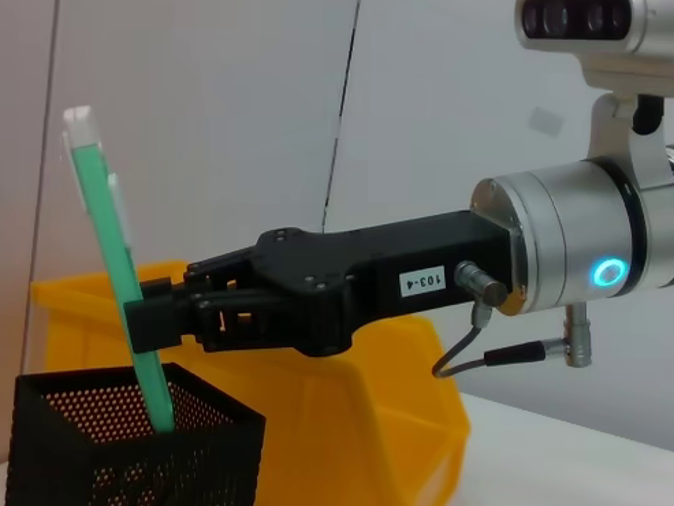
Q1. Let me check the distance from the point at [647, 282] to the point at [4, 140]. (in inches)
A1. Around 12.9 in

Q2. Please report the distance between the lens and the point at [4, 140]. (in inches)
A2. Around 17.6 in

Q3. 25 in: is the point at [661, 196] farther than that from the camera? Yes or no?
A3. No

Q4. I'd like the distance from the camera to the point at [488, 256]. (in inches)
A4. Around 12.5 in

